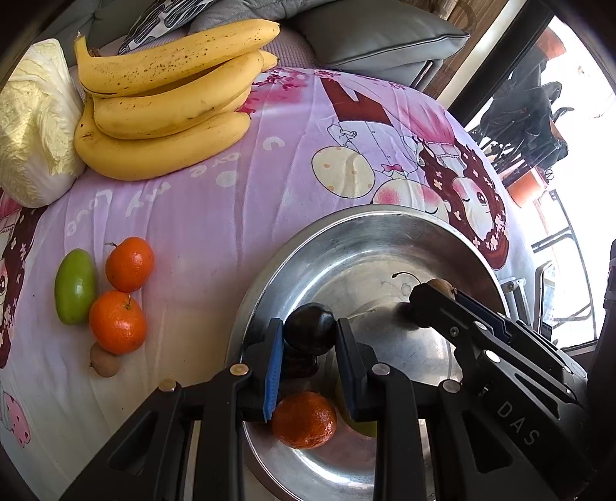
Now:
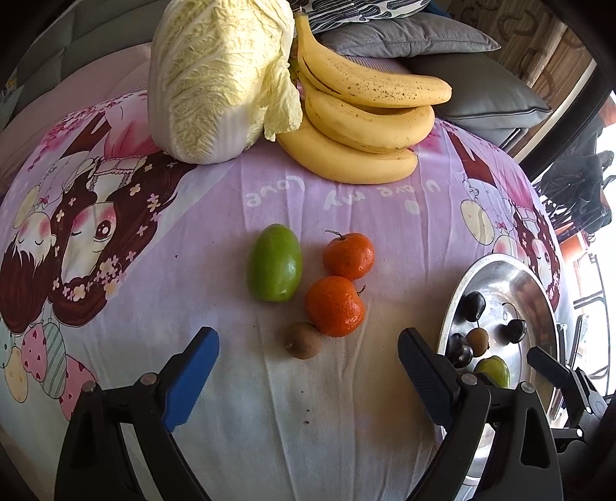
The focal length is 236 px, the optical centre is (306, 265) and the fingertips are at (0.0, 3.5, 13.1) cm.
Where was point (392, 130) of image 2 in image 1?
[179, 101]
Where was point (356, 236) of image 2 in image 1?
[123, 243]
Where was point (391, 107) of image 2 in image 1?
[182, 76]
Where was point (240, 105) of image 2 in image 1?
[32, 156]
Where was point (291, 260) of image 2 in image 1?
[80, 282]
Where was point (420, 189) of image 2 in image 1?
[250, 152]
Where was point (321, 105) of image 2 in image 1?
[99, 115]
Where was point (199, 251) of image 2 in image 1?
[44, 287]
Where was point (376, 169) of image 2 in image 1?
[180, 150]
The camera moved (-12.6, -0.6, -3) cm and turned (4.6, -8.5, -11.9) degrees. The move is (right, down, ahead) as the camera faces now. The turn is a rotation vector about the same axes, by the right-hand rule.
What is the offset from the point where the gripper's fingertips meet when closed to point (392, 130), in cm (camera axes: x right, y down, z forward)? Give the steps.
In image 1: (179, 101)
Lens distortion: too large to triangulate
Estimated depth ≈ 17.6 cm
Right of the camera ≈ 7.6 cm
Down from the camera ≈ -12.0 cm
Offset = (right, down, depth) − fingertips = (7.6, -12.0, 17.6) − (0.0, 3.5, 13.1) = (7.6, -15.5, 4.5) cm
Is that point where the fingertips would close? no
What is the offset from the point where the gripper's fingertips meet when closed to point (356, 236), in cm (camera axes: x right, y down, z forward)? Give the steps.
In image 1: (123, 243)
Lens distortion: too large to triangulate
Estimated depth ≈ 16.3 cm
Right of the camera = (x − centre x) × depth / focal length = (356 − 306) × 16.3 / 236 = 3.5 cm
Down from the camera = (y − centre y) × depth / focal length = (236 − 265) × 16.3 / 236 = -2.0 cm
Offset = (right, down, depth) − fingertips = (3.5, -2.0, 16.3) − (0.0, 3.5, 13.1) = (3.5, -5.5, 3.2) cm
Is that point where the fingertips would close? no
